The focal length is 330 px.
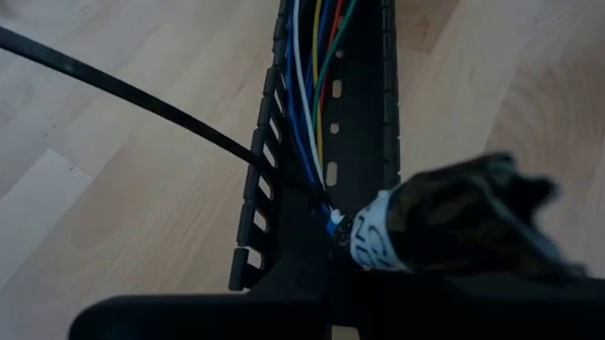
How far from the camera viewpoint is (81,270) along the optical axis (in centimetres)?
15.6

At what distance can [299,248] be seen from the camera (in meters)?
0.14

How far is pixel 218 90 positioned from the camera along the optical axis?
0.622 feet

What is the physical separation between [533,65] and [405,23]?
0.229 ft

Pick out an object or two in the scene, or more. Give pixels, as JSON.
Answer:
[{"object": "cables", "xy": [317, 95]}]

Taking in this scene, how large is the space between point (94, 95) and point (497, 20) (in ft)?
0.79

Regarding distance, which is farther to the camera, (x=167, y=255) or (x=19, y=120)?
(x=19, y=120)

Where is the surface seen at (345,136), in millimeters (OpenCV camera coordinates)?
(21, -16, 159)

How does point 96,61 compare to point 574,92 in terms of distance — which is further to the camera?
point 96,61

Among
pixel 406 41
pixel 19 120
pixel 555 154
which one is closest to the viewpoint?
pixel 555 154

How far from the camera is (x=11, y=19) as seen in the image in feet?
0.84

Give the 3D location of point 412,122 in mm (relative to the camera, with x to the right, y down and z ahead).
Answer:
(54, -23, 160)

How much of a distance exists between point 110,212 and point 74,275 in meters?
0.03

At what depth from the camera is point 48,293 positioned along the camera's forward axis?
0.15 m

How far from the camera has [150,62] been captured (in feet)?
0.69

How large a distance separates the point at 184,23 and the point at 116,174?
11.1 cm

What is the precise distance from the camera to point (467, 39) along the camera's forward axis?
17.6 cm

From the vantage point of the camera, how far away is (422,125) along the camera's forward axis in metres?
0.16
